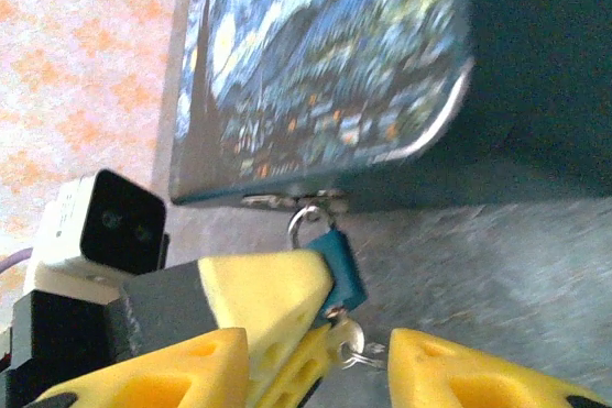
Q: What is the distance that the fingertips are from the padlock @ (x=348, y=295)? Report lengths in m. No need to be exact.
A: 0.04 m
